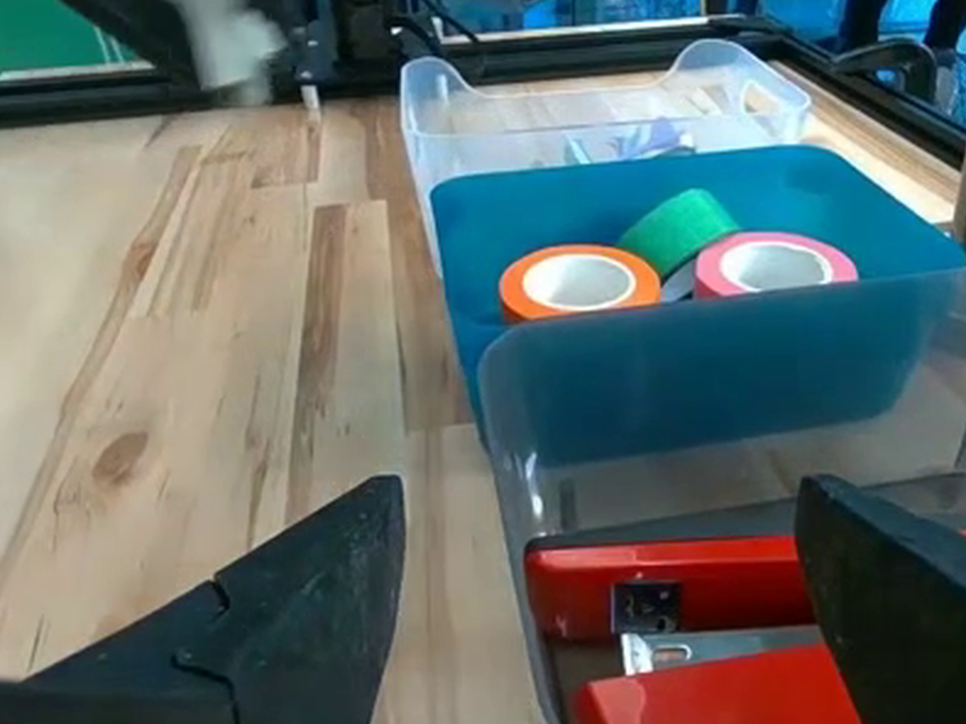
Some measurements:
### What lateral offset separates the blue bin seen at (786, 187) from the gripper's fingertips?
Right by 4.1 in.

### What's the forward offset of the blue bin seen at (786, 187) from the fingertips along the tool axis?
11.0 in.

